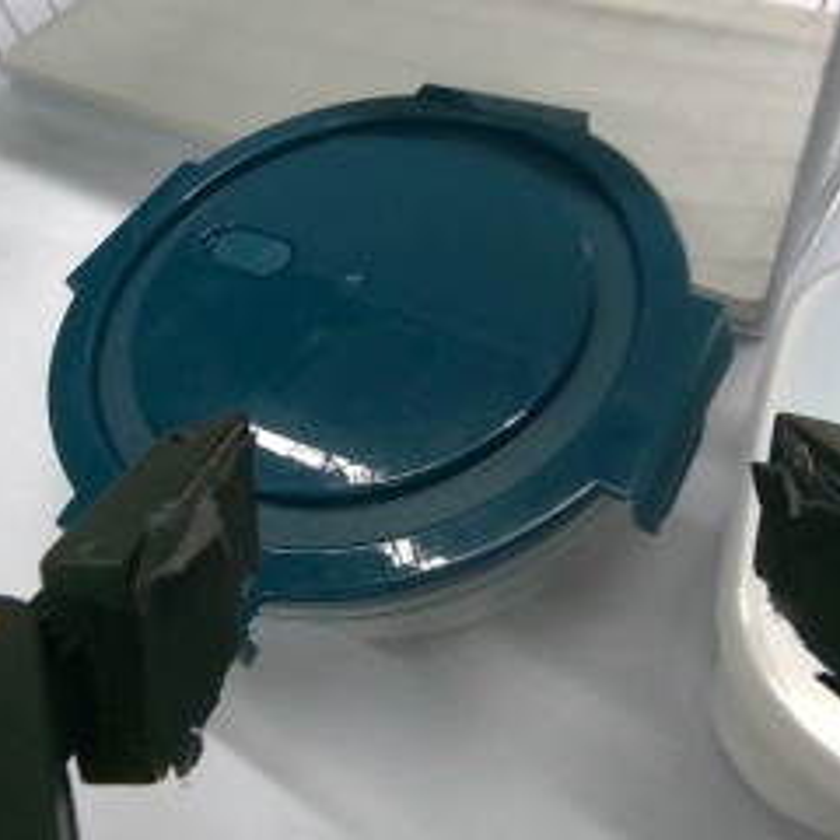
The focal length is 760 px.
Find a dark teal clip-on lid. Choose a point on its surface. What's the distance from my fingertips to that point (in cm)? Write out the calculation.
Where the fingertips would meet: at (503, 463), depth ≈ 11.2 cm
Dark teal clip-on lid: at (397, 281), depth ≈ 17.7 cm
Forward = object depth - fingertip depth = 17.7 - 11.2 = 6.5 cm
Right of the fingertips ≈ -1.9 cm
Down from the fingertips ≈ -3.8 cm
Distance = sqrt(forward^2 + right^2 + down^2) = sqrt(6.5^2 + (-1.9)^2 + (-3.8)^2) = 7.8 cm
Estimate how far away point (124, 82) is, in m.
0.35
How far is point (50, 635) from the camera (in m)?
0.07
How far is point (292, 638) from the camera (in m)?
0.21
